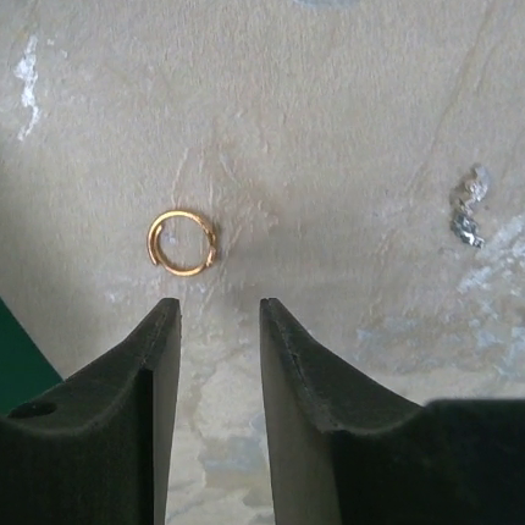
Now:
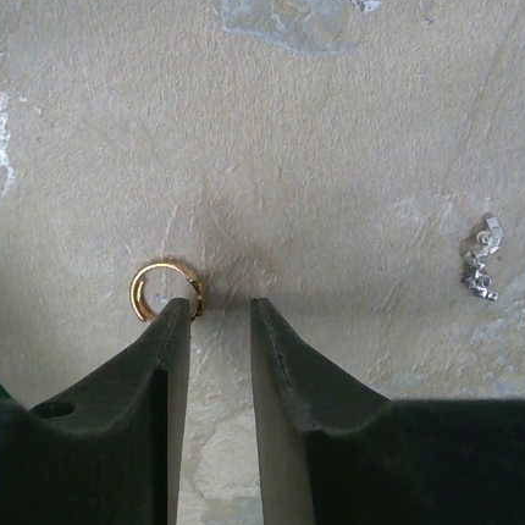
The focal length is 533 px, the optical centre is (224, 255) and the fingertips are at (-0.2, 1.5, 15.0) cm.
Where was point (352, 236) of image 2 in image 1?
[349, 181]
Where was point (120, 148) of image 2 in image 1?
[138, 91]
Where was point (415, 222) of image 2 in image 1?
[409, 170]
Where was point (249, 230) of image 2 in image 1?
[254, 173]
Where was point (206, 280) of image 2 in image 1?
[213, 221]
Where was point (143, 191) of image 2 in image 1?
[157, 133]
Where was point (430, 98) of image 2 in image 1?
[425, 51]
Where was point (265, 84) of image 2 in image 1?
[274, 34]
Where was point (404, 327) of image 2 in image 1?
[396, 273]
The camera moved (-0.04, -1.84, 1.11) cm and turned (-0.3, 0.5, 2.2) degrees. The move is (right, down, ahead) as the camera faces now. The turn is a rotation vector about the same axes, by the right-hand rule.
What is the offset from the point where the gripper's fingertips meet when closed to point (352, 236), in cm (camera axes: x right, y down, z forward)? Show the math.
Match in image 1: (349, 181)
Lens distortion: small
With the camera's turn undone = (349, 181) rotated by (0.3, -0.5, -2.2) degrees = (341, 174)
Disparity in y = 174 − 236 = -62 px
Pixels from centre = 174 − 255 = -81 px
Depth = (focal length × move down − pixels from centre × move ahead) / disparity = (533 × (-1.84) − (-81) × 1.11) / (-62) = (-980.72 − (-89.91)) / (-62) = -890.81 / (-62) = 14.4 cm
Right of the camera = (x − centre x) × depth / focal length = (352 − 224) × 14.4 / 533 = 3.5 cm
Down from the camera = (y − centre y) × depth / focal length = (236 − 255) × 14.4 / 533 = -0.5 cm
Offset = (right, down, depth) − fingertips = (3.5, -0.5, 14.4) − (-0.2, 1.5, 15.0) = (3.7, -2.0, -0.6) cm
Between the fingers? maybe
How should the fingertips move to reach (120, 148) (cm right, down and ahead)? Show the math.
Match in image 1: (138, 91)
Lens distortion: small
With the camera's turn undone = (138, 91) rotated by (0.3, -0.5, -2.2) degrees = (127, 91)
Disparity in y = 91 − 148 = -57 px
Pixels from centre = 91 − 255 = -164 px
Depth = (focal length × move down − pixels from centre × move ahead) / disparity = (533 × (-1.84) − (-164) × 1.11) / (-57) = (-980.72 − (-182.04)) / (-57) = -798.68 / (-57) = 14.0 cm
Right of the camera = (x − centre x) × depth / focal length = (120 − 224) × 14.0 / 533 = -2.7 cm
Down from the camera = (y − centre y) × depth / focal length = (148 − 255) × 14.0 / 533 = -2.8 cm
Offset = (right, down, depth) − fingertips = (-2.7, -2.8, 14.0) − (-0.2, 1.5, 15.0) = (-2.5, -4.3, -1.0) cm
Between the fingers? no
